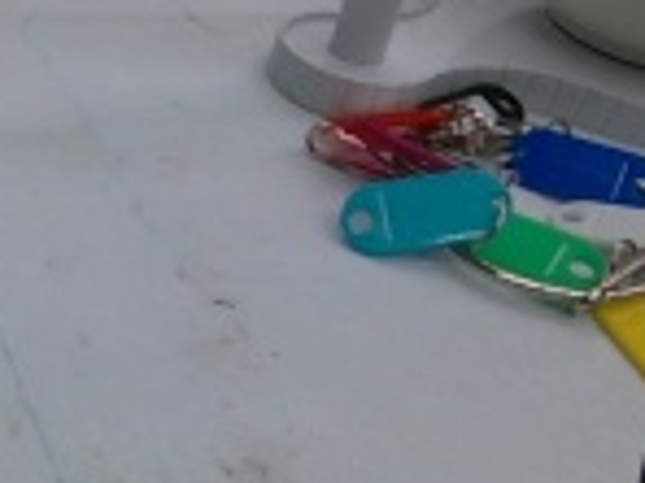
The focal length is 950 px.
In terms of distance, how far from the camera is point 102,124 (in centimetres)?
30.5

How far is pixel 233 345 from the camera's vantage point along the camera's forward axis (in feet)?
0.794

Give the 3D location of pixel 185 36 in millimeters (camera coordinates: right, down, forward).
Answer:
(-54, -79, 368)

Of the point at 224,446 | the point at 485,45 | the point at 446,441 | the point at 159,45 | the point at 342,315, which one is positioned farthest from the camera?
the point at 485,45

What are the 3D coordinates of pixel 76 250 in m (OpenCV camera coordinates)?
(-0.067, 0.002, 0.253)

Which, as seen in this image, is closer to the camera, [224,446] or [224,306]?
[224,446]

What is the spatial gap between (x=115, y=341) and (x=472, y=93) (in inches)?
7.46

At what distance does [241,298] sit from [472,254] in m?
0.073

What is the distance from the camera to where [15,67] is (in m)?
0.320

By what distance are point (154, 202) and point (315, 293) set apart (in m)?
0.056

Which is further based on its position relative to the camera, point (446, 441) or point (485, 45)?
point (485, 45)

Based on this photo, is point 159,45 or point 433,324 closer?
point 433,324

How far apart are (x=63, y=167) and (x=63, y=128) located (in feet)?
0.073

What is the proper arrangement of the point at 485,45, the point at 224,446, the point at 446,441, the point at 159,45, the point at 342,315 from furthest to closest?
the point at 485,45 → the point at 159,45 → the point at 342,315 → the point at 446,441 → the point at 224,446

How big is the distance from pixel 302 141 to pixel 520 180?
0.073 metres

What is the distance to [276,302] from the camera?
26.0 centimetres

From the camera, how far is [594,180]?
1.102ft

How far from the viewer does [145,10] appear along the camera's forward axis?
1.242 ft

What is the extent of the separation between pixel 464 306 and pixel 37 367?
0.122 m

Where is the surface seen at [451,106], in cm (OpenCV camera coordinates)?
(4.2, -4.7, 35.2)

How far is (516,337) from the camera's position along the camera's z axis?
275 mm

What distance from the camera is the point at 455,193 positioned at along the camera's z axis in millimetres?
292

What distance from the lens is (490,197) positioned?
0.958 feet
